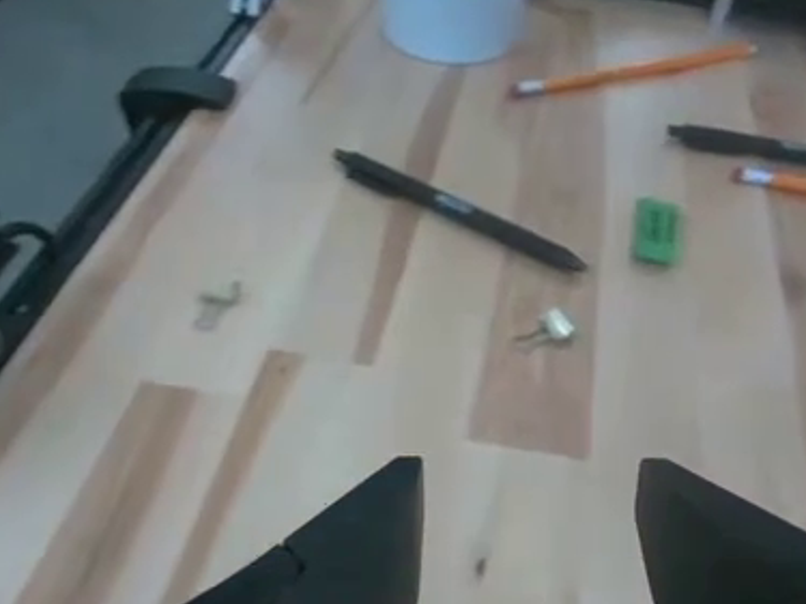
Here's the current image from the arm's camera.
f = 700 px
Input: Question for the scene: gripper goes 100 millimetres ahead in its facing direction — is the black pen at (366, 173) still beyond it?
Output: yes
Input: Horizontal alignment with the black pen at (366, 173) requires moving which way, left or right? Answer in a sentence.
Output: Aligning the TCP with the black pen at (366, 173) requires a shift to the left.
